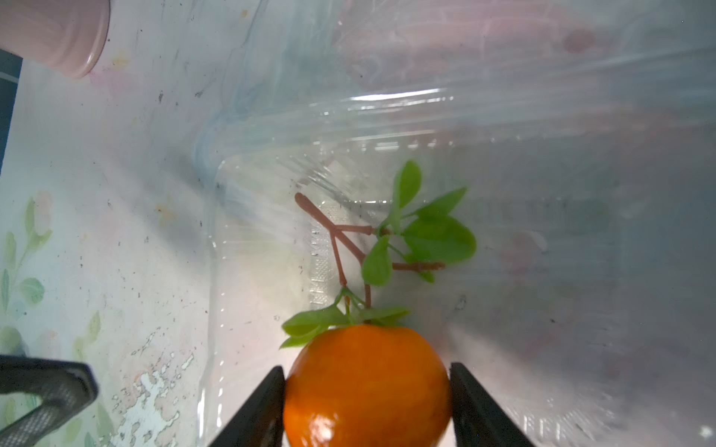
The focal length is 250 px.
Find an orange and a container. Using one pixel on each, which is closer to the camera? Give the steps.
Orange: at (366, 384), depth ≈ 7.4 cm
Container: at (575, 312), depth ≈ 10.5 cm
Depths: 7.4 < 10.5
Closer: orange
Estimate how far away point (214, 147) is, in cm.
17.8
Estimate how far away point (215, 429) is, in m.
0.17
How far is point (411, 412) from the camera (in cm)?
7.2
